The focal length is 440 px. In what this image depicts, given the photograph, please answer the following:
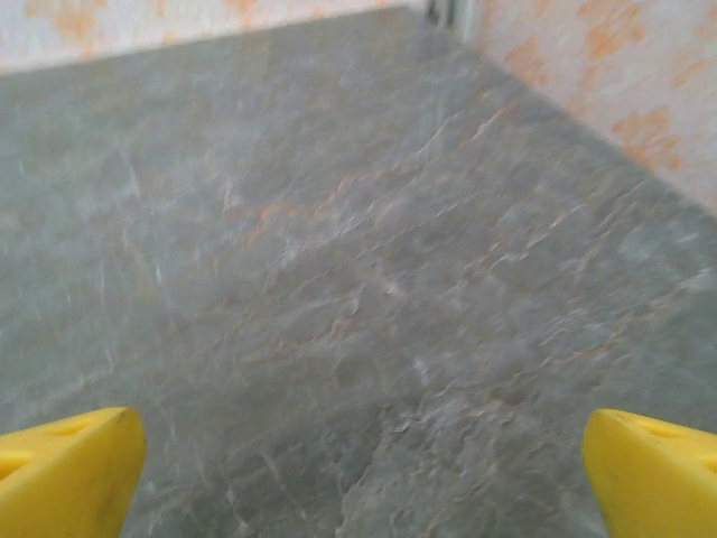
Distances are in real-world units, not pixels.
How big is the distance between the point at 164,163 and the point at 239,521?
20.8 centimetres

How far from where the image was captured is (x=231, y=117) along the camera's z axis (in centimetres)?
29.7

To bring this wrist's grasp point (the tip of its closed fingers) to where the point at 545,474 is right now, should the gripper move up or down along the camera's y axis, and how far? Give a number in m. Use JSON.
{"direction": "down", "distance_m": 0.032}

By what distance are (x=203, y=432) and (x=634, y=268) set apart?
0.630 feet

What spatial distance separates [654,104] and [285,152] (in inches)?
9.86

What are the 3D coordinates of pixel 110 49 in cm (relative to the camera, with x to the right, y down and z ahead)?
(-22.6, -19.2, 38.7)

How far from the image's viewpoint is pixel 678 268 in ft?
0.640

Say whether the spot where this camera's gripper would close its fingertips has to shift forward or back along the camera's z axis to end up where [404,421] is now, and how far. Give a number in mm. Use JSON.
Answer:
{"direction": "forward", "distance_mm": 59}

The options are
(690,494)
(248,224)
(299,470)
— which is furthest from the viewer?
(248,224)

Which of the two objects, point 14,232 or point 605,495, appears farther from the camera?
point 14,232

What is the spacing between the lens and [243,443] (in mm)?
149

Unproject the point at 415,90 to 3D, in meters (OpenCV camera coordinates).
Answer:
(0.038, -0.127, 0.316)

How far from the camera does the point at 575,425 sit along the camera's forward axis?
0.149 m

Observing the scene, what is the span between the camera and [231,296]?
192mm

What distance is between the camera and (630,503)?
0.080 m

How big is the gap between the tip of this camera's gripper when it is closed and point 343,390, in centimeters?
6.9

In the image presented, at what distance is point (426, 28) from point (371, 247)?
285mm

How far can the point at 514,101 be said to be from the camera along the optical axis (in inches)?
11.83

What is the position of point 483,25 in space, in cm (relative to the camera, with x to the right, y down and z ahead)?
(11.8, -23.6, 42.7)

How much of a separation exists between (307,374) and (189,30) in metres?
0.376

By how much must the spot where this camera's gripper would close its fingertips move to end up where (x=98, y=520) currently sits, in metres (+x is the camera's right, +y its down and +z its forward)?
(-0.049, 0.012, -0.013)

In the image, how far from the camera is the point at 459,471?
0.140 m

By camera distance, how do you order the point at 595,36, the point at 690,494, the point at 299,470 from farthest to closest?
the point at 595,36 > the point at 299,470 > the point at 690,494

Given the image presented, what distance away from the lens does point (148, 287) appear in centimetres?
19.7

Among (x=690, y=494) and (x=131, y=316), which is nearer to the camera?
(x=690, y=494)

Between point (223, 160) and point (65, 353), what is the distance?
0.137 metres

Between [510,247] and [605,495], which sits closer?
[605,495]
